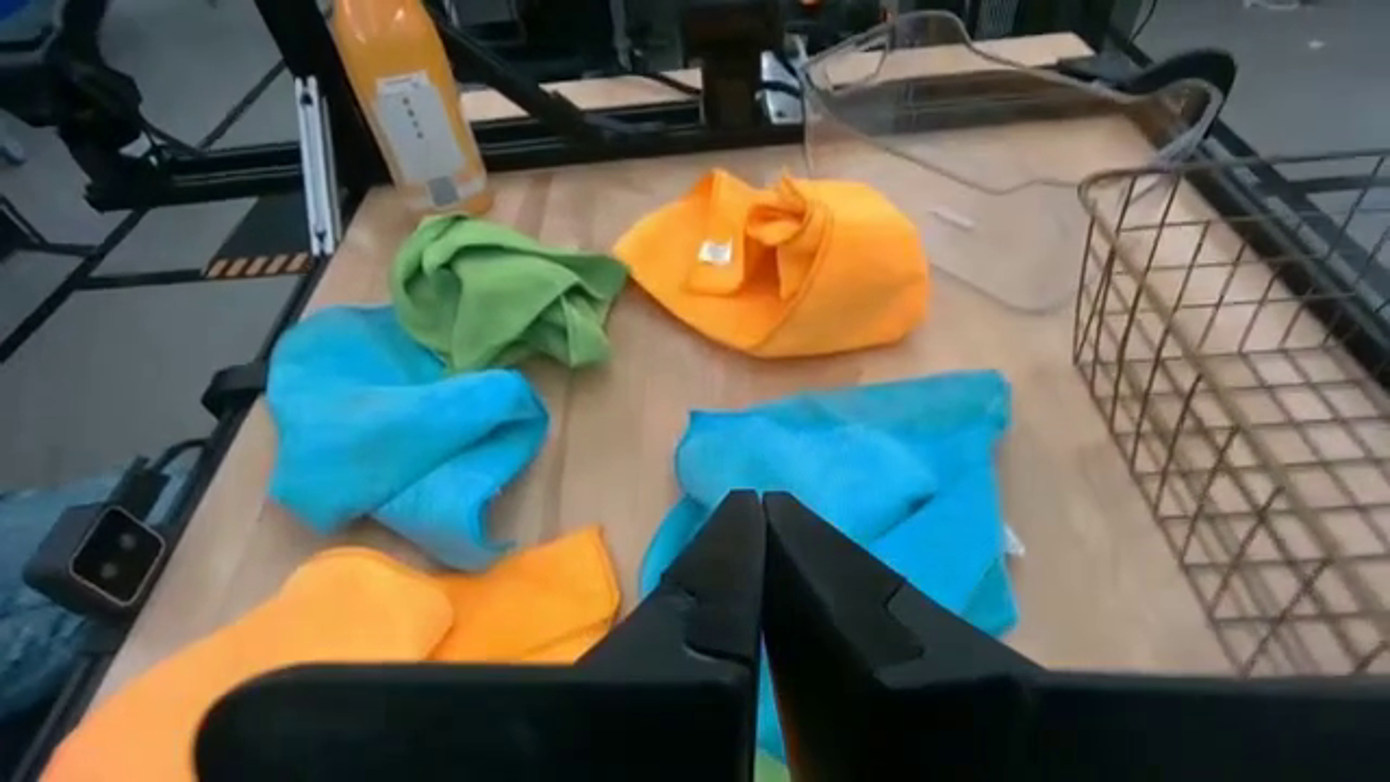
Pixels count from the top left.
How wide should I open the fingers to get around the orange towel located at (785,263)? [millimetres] About 110 millimetres.
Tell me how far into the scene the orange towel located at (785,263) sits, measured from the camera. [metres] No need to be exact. The orange towel located at (785,263) sits about 0.45 metres away.
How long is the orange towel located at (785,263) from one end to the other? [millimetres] Looks like 228 millimetres.
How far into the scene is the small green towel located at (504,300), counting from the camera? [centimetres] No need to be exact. It's roughly 44 centimetres from the lens.
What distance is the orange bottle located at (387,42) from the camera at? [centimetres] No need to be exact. It's roughly 51 centimetres from the lens.
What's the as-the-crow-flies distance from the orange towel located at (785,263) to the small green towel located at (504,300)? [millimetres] It comes to 179 millimetres.
